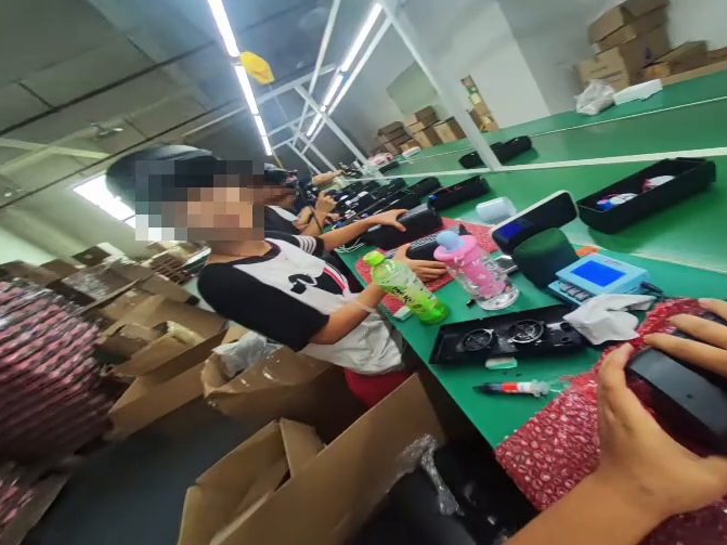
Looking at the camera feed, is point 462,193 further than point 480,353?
Yes

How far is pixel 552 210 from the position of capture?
0.598m

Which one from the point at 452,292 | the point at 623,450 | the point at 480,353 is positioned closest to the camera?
the point at 623,450

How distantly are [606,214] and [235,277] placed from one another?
2.433 feet

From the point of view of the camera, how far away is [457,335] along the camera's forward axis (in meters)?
0.539

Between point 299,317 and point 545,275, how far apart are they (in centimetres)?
49.6

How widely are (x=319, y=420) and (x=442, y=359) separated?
0.999 meters

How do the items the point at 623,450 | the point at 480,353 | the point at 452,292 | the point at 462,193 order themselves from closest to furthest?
1. the point at 623,450
2. the point at 480,353
3. the point at 452,292
4. the point at 462,193

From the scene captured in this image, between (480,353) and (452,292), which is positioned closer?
(480,353)

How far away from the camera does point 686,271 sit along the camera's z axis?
41.0 centimetres

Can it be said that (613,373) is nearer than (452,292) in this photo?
Yes

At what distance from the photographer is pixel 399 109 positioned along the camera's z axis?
695.6 centimetres

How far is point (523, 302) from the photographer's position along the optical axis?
53.8 centimetres

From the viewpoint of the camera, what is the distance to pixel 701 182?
1.602ft

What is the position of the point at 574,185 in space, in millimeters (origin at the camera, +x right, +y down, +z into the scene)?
(723, -401, 1042)

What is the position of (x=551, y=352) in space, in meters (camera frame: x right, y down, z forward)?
(0.247, 0.140, 0.412)

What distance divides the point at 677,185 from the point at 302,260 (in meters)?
0.814

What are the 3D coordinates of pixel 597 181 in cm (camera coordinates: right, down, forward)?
(78.1, -40.9, 99.7)

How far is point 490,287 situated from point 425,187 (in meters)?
1.300

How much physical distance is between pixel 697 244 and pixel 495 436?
58.1 cm

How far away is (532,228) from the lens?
0.584 meters

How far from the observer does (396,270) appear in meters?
0.583

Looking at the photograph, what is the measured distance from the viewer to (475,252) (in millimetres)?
507
